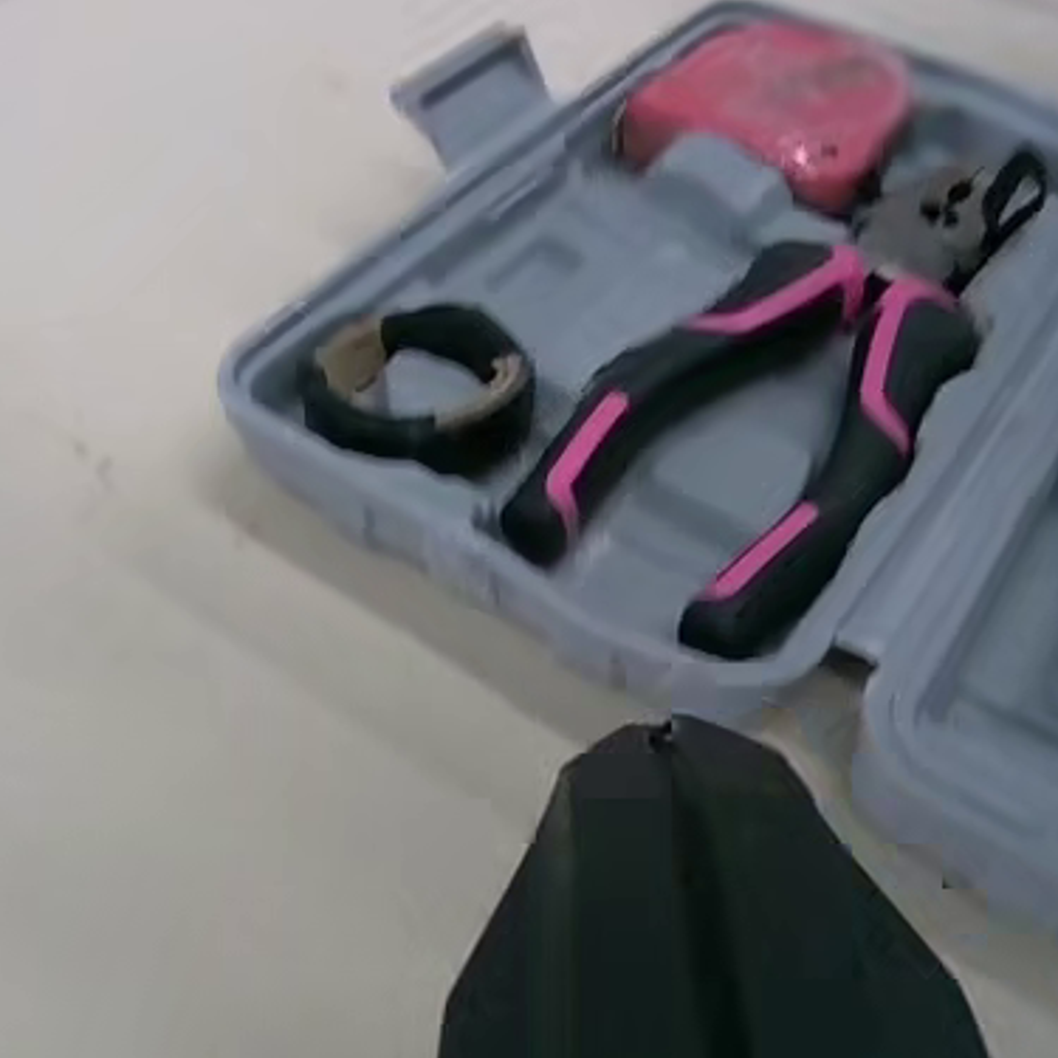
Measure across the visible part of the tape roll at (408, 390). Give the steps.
Real span ≈ 4.3 cm
Opposite edges: (297, 390), (534, 390)
Span in pixels = 534 - 297 = 237 px
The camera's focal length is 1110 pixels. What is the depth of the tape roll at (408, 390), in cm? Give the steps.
Depth = focal length · real span / span in pixels = 1110 · 4.3 / 237 = 20.1 cm
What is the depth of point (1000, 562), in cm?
18.7
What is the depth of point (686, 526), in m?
0.201
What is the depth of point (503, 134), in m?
0.245
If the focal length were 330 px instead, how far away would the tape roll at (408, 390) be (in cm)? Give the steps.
Depth = focal length · real span / span in pixels = 330 · 4.3 / 237 = 6.0 cm
